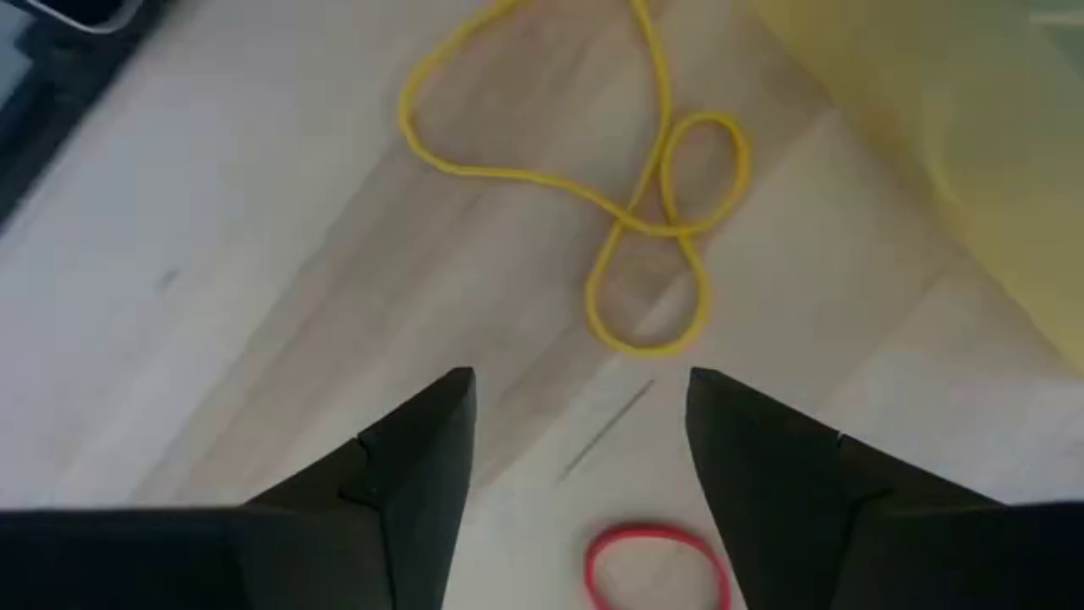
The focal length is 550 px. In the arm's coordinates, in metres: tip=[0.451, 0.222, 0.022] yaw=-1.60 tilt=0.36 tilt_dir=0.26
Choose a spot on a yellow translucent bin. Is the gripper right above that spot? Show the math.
Yellow translucent bin: pixel (945, 70)
Where the gripper would land: (593, 378)
Offset right in the picture ≈ 0.080 m
Offset up in the picture ≈ 0.072 m
Picture right, in the arm's axes = (cos(yaw), sin(yaw)) = (cos(-1.60), sin(-1.60)) = (-0.029, -1.000)
Picture up, in the arm's axes = (-sin(yaw), cos(yaw)) = (1.000, -0.029)
Move = offset right * picture right + offset up * picture up = 0.080 * (-0.029, -1.000) + 0.072 * (1.000, -0.029) = (0.070, -0.082) m
Goal = tip + move = (0.451, 0.222) + (0.070, -0.082) = (0.521, 0.140) m
Distance to move = sqrt(0.070^2 + (-0.082)^2) = 0.108 m
Lined up (within 0.02 m)? 0.108 >= 0.02, so no
